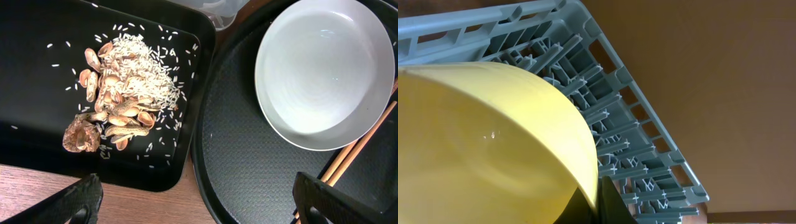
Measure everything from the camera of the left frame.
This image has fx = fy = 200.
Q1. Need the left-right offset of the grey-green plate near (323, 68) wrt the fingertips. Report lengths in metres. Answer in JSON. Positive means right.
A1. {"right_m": 0.163}

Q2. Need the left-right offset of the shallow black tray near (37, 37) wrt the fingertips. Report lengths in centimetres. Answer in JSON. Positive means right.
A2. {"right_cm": -17.4}

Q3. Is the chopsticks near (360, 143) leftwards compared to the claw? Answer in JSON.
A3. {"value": false}

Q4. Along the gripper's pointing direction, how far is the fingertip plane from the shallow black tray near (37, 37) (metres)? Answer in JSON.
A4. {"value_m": 0.157}

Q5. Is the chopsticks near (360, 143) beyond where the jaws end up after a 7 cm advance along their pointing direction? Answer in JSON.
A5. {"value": true}

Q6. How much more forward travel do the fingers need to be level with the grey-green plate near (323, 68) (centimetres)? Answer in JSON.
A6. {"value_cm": 19.1}

